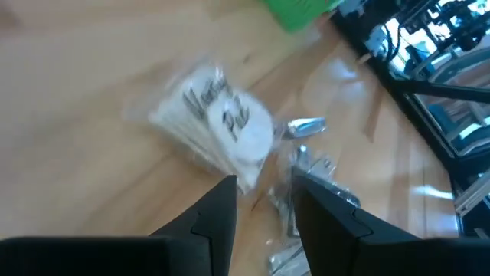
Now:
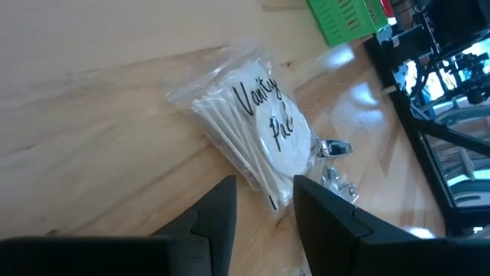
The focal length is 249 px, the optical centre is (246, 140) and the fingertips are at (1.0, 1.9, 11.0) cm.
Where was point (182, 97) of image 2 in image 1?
[140, 113]
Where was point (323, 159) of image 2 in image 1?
[291, 141]
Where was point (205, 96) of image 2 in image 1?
[158, 108]
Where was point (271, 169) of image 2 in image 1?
[231, 158]
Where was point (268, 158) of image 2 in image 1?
[226, 149]
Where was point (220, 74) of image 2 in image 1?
[171, 85]
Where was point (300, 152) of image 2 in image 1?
[261, 138]
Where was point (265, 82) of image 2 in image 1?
[215, 83]
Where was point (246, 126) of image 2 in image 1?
[202, 124]
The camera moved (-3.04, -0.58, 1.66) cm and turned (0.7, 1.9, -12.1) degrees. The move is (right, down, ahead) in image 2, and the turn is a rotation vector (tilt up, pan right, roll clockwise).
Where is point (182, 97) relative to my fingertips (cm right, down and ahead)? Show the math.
Same point in image 1: (140, 113)
Lens distortion: small
Without the rotation = (140, 113) rotated by (-0.7, -1.9, 12.1) degrees = (138, 93)
Parallax in x = 138 − 182 = -44 px
Pixels from centre = 138 − 246 = -108 px
Depth = (focal length × move right − pixels from centre × move ahead) / parallax = (249 × (-3.04) − (-108) × 1.66) / (-44) = (-756.96 − (-179.28)) / (-44) = -577.68 / (-44) = 13.1 cm
Right of the camera = (x − centre x) × depth / focal length = (182 − 246) × 13.1 / 249 = -3.4 cm
Down from the camera = (y − centre y) × depth / focal length = (97 − 140) × 13.1 / 249 = -2.3 cm
From the fingertips = (right, down, depth) − fingertips = (-3.4, -2.3, 13.1) − (1.0, 1.9, 11.0) = (-4.4, -4.2, 2.1) cm
Between the fingers? no
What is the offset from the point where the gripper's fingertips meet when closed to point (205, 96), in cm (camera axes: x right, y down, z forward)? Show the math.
Same point in image 1: (158, 108)
Lens distortion: small
Without the rotation = (158, 108) rotated by (-0.7, -1.9, 12.1) degrees = (157, 92)
Parallax in x = 157 − 205 = -48 px
Pixels from centre = 157 − 246 = -89 px
Depth = (focal length × move right − pixels from centre × move ahead) / parallax = (249 × (-3.04) − (-89) × 1.66) / (-48) = (-756.96 − (-147.74)) / (-48) = -609.22 / (-48) = 12.7 cm
Right of the camera = (x − centre x) × depth / focal length = (205 − 246) × 12.7 / 249 = -2.1 cm
Down from the camera = (y − centre y) × depth / focal length = (96 − 140) × 12.7 / 249 = -2.2 cm
From the fingertips = (right, down, depth) − fingertips = (-2.1, -2.2, 12.7) − (1.0, 1.9, 11.0) = (-3.1, -4.1, 1.7) cm
Between the fingers? no
